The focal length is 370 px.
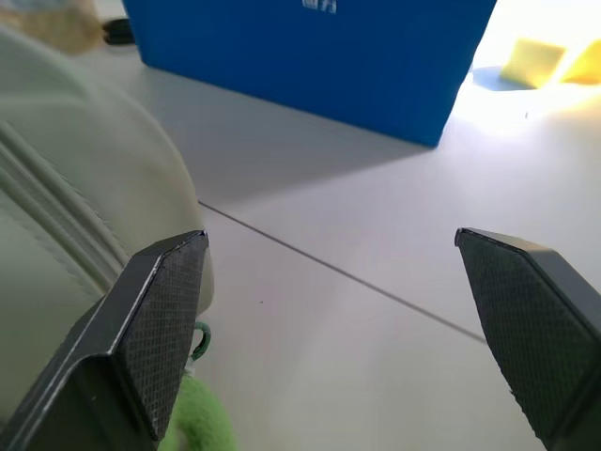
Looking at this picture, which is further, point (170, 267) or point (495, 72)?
point (495, 72)

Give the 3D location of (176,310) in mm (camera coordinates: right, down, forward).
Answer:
(-25, 18, 77)

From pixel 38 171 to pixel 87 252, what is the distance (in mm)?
24

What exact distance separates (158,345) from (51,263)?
0.045m

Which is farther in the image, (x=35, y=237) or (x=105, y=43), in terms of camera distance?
(x=105, y=43)

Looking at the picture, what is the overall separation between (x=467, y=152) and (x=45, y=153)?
31.9cm

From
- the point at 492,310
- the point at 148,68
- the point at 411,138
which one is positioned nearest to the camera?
the point at 492,310

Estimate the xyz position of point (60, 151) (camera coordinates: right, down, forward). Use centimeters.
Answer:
(-6.9, -2.1, 10.7)

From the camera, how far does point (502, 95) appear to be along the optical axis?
402 millimetres

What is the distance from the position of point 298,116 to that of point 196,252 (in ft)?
0.989

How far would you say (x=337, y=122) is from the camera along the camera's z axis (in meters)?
0.363

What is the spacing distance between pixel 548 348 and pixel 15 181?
4.80 inches

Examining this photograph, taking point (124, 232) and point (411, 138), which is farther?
point (411, 138)

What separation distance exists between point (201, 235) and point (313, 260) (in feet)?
0.480

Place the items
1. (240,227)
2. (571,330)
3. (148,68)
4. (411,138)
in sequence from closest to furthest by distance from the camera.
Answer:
(571,330) < (240,227) < (411,138) < (148,68)

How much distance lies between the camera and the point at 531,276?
70 millimetres

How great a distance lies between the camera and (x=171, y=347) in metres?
0.073

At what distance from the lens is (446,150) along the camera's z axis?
1.080ft

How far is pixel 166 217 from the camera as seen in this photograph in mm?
125

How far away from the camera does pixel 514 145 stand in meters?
0.334

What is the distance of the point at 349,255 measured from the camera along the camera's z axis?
0.790ft

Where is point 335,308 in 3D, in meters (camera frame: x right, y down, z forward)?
(0.023, 0.048, 0.210)

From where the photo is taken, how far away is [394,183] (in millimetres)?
299
